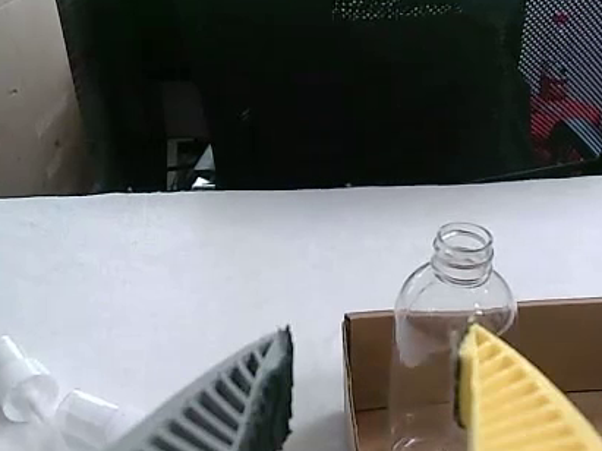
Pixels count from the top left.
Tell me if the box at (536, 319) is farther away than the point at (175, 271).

nope

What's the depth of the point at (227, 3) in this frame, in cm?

66.6 cm

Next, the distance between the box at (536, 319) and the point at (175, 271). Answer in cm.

27.0 cm

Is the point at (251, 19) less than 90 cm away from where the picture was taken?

yep

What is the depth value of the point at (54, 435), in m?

0.361 m

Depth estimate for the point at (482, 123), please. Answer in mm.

728 mm

